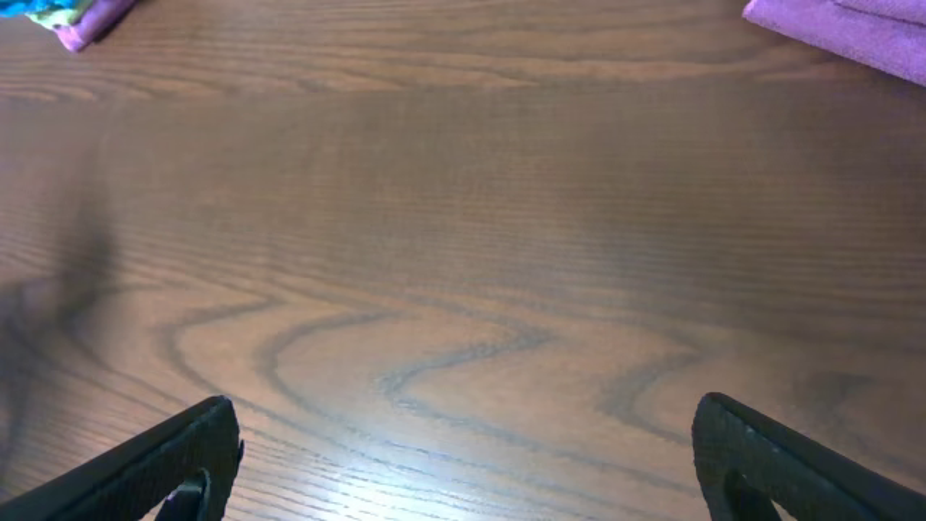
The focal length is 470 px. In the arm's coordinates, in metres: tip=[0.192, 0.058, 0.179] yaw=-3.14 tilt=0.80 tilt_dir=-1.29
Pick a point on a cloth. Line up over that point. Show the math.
Cloth: pixel (876, 41)
Spot straight below the gripper: (549, 425)
Error right in the image ≈ 0.195 m
Error up in the image ≈ 0.208 m
Image right, in the arm's axes = (cos(yaw), sin(yaw)) = (cos(-3.14), sin(-3.14)) = (-1.000, -0.002)
Image up, in the arm's axes = (-sin(yaw), cos(yaw)) = (0.002, -1.000)
Move = error right × image right + error up × image up = 0.195 × (-1.000, -0.002) + 0.208 × (0.002, -1.000) = (-0.195, -0.208) m
Goal = tip + move = (0.192, 0.058) + (-0.195, -0.208) = (-0.003, -0.150) m
Distance to move = √((-0.195)² + (-0.208)²) = 0.285 m
Lined up before moving (within 0.02 m)? 0.285 ≥ 0.02, so no
